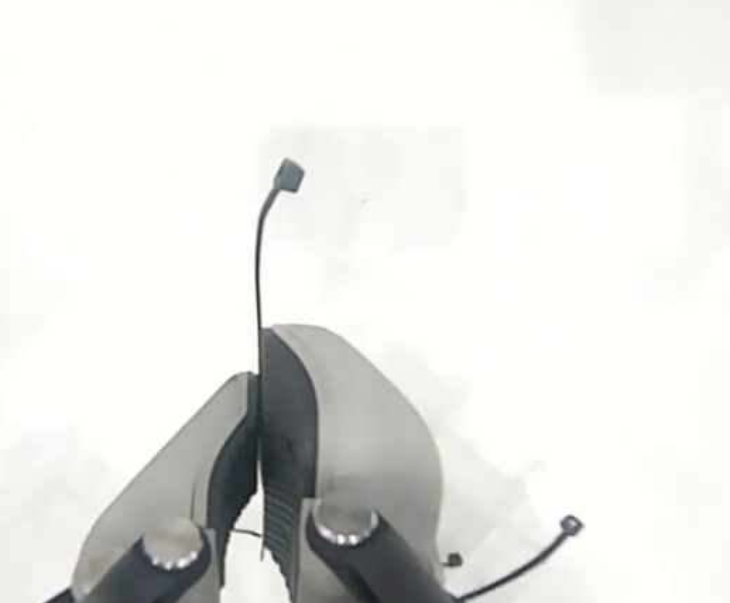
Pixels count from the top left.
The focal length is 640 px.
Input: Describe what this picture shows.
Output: A gripper with grey and black fingers holds a thin black cable tie upright over a bright white surface, with more black ties lying near the lower right.
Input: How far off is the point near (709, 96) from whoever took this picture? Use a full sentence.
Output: The depth of the point near (709, 96) is 8.3in.
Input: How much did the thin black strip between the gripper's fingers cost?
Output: The photo doesn't show what it cost.
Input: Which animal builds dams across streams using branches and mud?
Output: A beaver
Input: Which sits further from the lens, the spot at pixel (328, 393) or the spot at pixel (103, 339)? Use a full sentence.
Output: Checking the spot at pixel (103, 339) against the spot at pixel (328, 393), the farther from the camera turns out to be the spot at pixel (103, 339).
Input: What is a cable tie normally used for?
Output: It is used to bundle and fasten things such as cables together.
